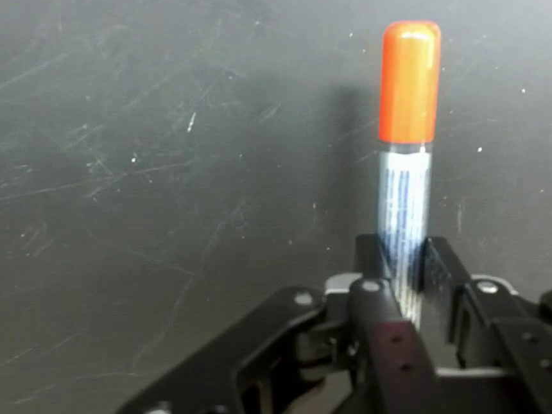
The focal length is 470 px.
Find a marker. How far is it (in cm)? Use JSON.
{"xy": [410, 70], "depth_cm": 14.6}
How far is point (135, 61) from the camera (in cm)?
19.0
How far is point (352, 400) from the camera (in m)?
0.091
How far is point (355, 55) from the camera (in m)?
0.196
